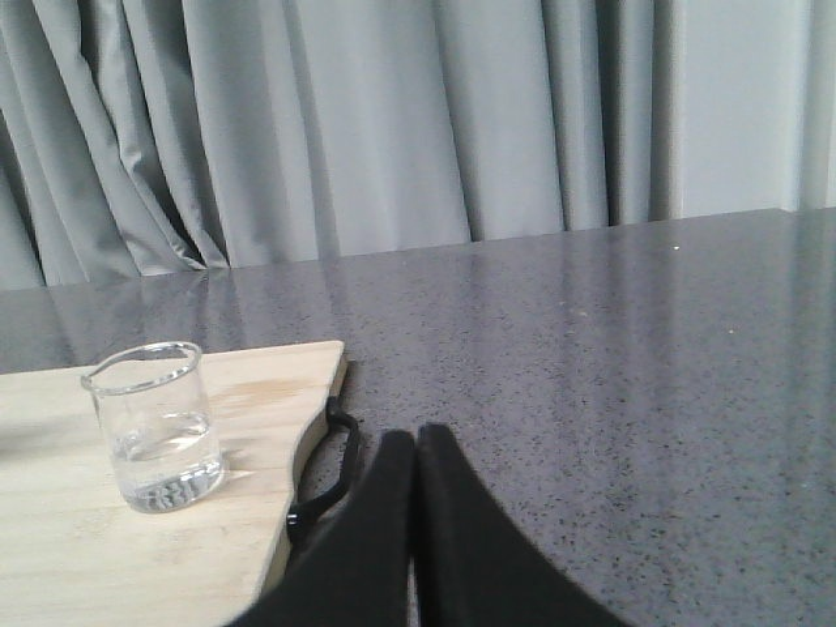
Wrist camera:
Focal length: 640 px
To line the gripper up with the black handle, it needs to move 1.9 inches to the left.
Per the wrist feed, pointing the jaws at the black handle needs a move down.
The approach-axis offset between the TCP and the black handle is 4.9 inches.
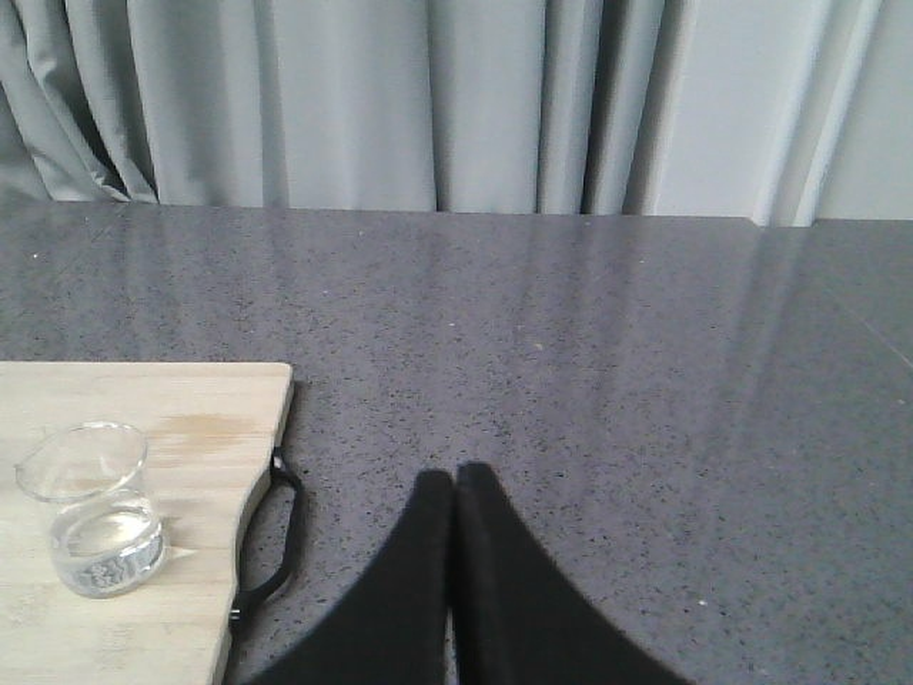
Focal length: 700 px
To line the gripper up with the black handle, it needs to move 3.7 inches to the left.
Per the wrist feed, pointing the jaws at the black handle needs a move down.
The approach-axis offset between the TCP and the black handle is 5.9 inches.
